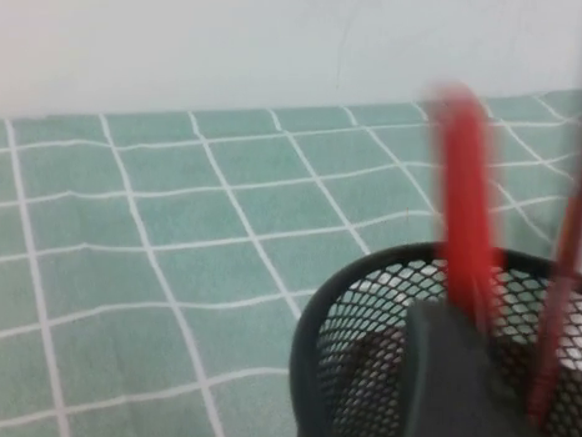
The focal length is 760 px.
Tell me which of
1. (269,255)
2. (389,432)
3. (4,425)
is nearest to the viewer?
(389,432)

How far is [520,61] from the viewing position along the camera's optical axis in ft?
1.886

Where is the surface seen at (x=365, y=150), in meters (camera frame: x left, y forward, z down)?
(-0.049, 0.502, -0.045)

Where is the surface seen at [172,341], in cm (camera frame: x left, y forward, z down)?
(5.2, 33.9, 5.5)

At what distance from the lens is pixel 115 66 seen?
18.76 inches

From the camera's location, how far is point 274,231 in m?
0.414

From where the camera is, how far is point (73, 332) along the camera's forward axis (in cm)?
33.7

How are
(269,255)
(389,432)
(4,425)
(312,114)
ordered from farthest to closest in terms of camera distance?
(312,114)
(269,255)
(4,425)
(389,432)

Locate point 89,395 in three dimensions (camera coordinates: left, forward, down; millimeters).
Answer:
(81, 308, 71)

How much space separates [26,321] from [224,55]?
231 mm

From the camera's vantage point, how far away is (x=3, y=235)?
386 millimetres

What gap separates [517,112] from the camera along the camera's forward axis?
0.585m

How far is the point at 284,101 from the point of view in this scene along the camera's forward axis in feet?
1.749

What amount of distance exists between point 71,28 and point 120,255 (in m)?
0.156

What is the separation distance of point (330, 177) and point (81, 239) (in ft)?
0.515

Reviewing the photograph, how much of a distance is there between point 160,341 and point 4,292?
0.079m

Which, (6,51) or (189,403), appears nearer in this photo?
(189,403)

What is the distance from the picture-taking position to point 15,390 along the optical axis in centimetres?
30.6

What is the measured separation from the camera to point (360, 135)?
518 mm

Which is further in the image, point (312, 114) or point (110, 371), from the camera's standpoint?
point (312, 114)

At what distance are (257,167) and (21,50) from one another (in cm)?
15.8

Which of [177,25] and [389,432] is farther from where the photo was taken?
[177,25]

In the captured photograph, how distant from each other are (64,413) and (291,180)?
20.9 cm
